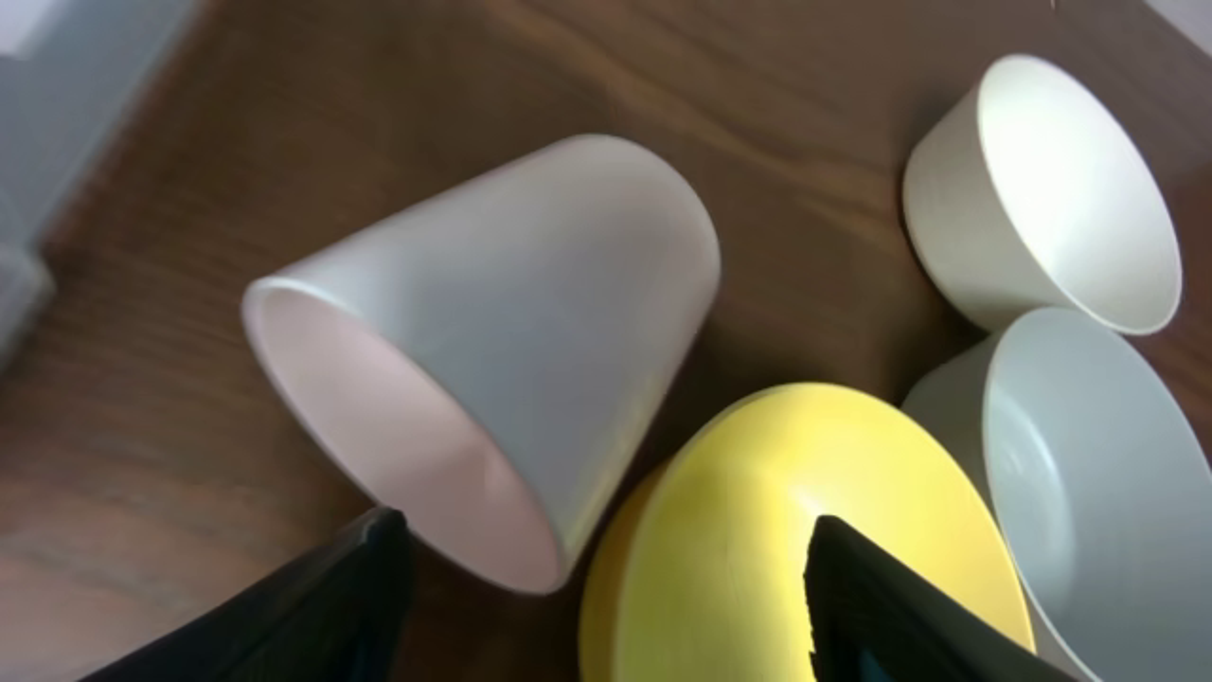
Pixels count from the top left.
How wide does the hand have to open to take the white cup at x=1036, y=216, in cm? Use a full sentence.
To grasp the white cup at x=1036, y=216, the gripper must open about 11.1 cm.
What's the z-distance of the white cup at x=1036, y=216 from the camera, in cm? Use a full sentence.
Measured from the camera, the white cup at x=1036, y=216 is 29.0 cm away.
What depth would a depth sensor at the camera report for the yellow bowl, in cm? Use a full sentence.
Seen from the camera, the yellow bowl lies at a depth of 17.5 cm.
